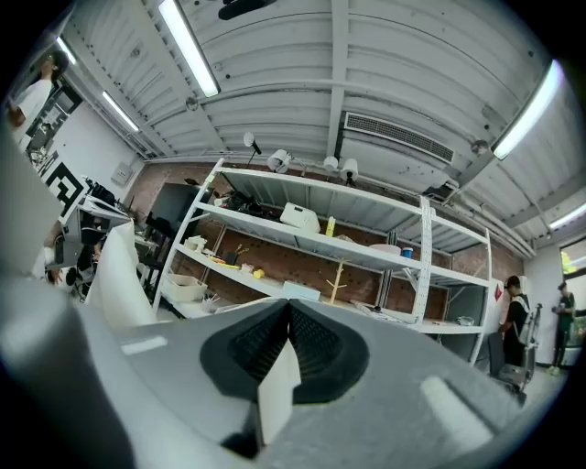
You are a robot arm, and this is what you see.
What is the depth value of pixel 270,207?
1.704 meters

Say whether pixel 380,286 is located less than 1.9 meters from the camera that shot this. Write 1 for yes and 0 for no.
1

